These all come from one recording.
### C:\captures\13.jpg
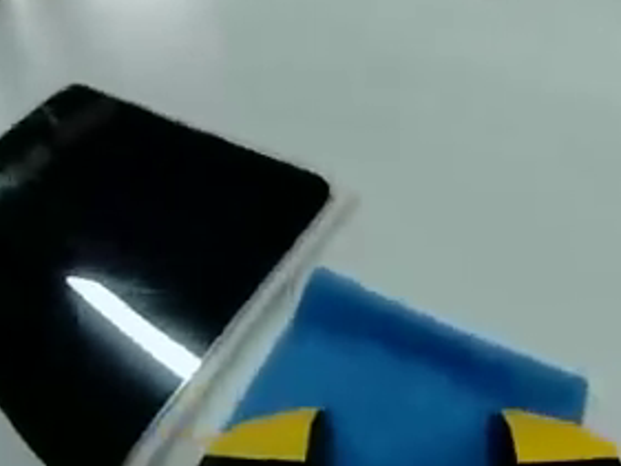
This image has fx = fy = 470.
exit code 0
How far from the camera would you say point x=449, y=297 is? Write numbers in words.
Sixteen centimetres
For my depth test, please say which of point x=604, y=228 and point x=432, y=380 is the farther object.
Point x=604, y=228
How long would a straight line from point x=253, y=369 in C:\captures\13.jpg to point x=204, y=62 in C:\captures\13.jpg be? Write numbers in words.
Twenty-two centimetres
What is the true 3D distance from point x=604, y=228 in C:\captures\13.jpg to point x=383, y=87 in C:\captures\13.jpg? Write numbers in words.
Fourteen centimetres
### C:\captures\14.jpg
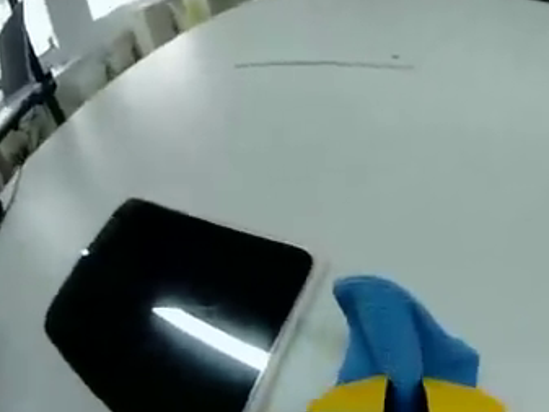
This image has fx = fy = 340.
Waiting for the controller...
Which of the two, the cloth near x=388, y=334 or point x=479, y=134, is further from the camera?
Point x=479, y=134
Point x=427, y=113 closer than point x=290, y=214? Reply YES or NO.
NO
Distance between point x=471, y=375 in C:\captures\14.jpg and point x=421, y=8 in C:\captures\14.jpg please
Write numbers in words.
Seventy-one centimetres
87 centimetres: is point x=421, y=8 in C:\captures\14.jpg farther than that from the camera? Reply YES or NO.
NO
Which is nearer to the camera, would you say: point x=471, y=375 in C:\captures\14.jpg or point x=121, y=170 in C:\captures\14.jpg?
Point x=471, y=375 in C:\captures\14.jpg
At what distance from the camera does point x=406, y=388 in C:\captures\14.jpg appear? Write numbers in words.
Nine centimetres
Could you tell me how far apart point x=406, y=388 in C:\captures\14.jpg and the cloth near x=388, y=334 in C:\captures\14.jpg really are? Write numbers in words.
Two centimetres
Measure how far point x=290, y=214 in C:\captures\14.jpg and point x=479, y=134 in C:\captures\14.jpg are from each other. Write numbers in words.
Eighteen centimetres
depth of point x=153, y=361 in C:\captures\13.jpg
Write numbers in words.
Fifteen centimetres
